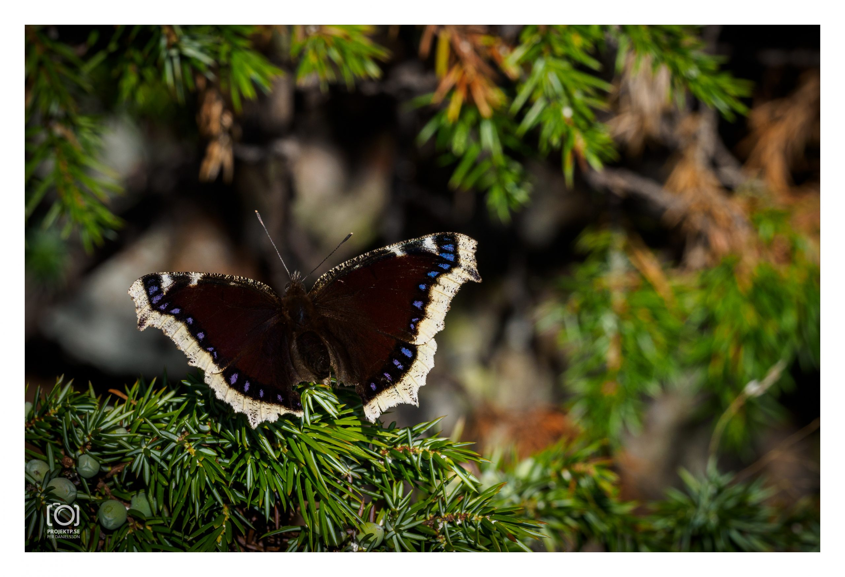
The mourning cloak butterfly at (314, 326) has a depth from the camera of 12.4cm.
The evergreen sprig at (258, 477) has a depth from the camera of 10.8cm.
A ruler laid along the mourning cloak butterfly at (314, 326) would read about 7.0cm.
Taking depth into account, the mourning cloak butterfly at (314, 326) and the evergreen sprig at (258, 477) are 3.2cm apart.
